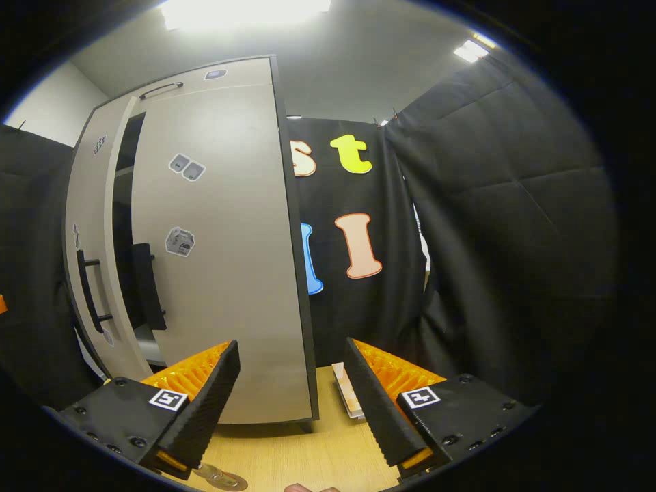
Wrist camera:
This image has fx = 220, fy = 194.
[request] Say the depth of the point at 453,253. Roughly is fine. Spell it out.
[reply] Seventy-eight centimetres.
[request] Depth of the point at 295,365 minus depth of the point at 154,243? Roughly is fine. Spell it out.
[reply] Six centimetres.
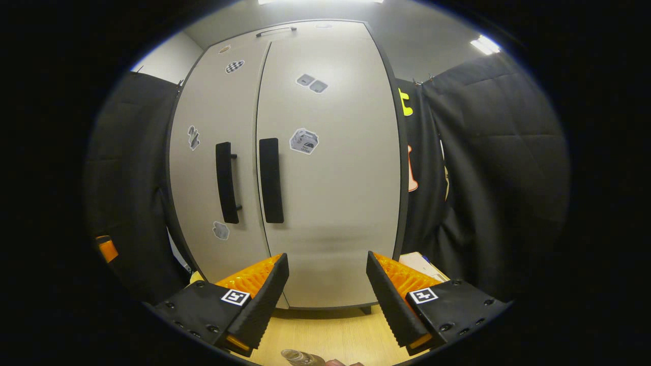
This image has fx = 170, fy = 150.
[request] Say the depth of the pale grey cabinet at 285,168. Roughly is fine. Spell it out.
[reply] Twenty-five centimetres.
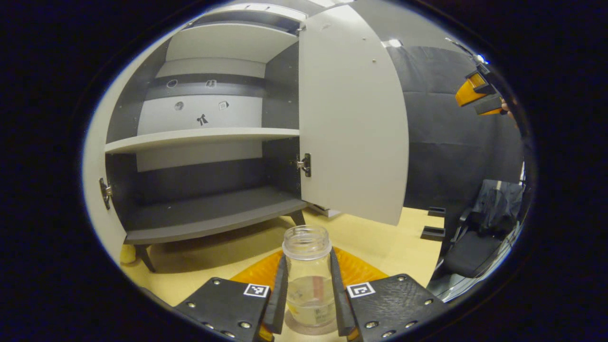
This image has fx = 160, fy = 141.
[request] Say the depth of the point at 374,104. Roughly is fine. Spell it out.
[reply] Twenty-two centimetres.
